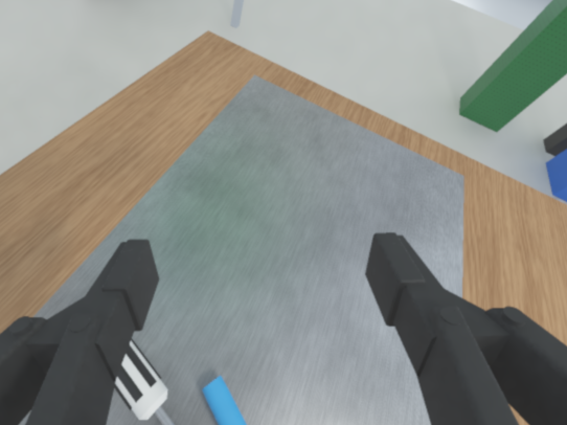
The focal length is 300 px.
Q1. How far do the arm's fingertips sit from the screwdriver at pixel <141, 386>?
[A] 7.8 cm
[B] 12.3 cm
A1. B

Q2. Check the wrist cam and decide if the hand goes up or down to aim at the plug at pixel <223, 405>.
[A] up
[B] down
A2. B

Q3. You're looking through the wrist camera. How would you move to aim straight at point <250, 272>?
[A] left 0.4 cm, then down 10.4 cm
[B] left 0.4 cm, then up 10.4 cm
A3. A

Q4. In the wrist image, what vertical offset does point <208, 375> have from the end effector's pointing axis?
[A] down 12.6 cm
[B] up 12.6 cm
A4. A

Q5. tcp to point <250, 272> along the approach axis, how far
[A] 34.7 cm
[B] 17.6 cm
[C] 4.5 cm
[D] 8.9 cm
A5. D

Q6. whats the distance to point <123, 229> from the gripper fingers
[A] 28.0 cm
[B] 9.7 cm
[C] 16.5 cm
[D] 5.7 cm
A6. C

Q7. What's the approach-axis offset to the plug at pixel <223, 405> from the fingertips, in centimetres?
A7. 0.7 cm

